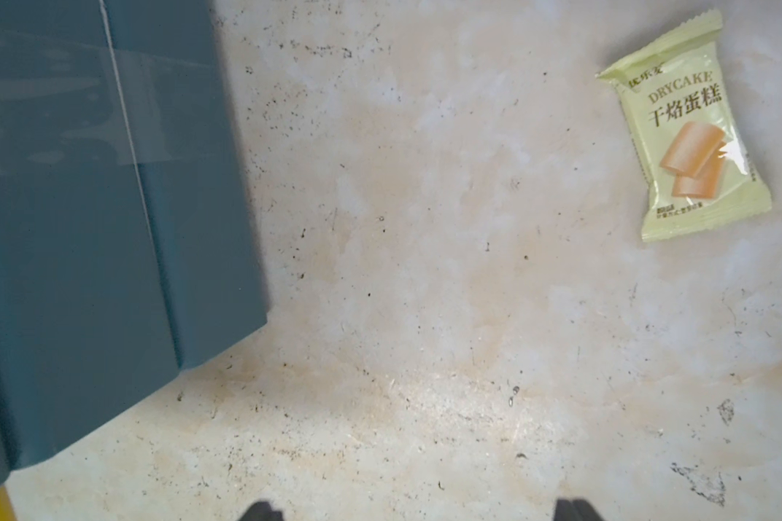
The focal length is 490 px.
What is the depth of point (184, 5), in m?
0.25
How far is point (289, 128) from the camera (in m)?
0.28
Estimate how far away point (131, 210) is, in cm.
20.5
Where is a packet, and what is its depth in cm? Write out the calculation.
Pixel: (710, 190)
Edge pixels: (657, 38), (709, 228)
Size in the image = √((709 − 657)² + (228 − 38)²) = 197 px
Physical size ≈ 8.3 cm
Distance from the camera = focal length × physical size / size in the image = 490 × 8.3 / 197 = 20.6 cm
